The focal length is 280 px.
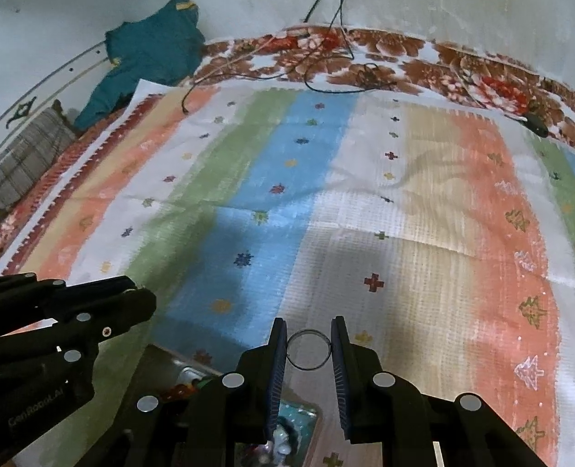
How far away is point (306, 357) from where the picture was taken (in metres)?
0.23

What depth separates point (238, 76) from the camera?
26.82 inches

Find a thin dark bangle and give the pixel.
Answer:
[309, 350]

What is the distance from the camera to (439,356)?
0.21 metres

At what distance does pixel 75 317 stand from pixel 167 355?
0.395 feet

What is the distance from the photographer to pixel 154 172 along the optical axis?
44.8cm

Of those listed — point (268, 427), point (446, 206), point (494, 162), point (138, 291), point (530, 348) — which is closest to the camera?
point (268, 427)

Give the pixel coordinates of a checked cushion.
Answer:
(21, 167)

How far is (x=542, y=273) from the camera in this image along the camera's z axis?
0.24 meters

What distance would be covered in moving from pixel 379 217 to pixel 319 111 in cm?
28.6

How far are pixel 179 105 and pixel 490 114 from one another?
73.8 centimetres

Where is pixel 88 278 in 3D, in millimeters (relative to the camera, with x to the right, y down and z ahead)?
(-280, 54, 320)

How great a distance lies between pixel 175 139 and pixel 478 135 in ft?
1.92

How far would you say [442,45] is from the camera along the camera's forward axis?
1.982 feet

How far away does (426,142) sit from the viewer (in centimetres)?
41.4

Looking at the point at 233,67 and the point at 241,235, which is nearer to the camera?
the point at 241,235

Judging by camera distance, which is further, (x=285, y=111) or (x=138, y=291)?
(x=285, y=111)

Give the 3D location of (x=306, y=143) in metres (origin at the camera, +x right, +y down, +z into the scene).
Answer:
(0.028, -0.145, 0.439)

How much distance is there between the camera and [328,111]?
499 mm
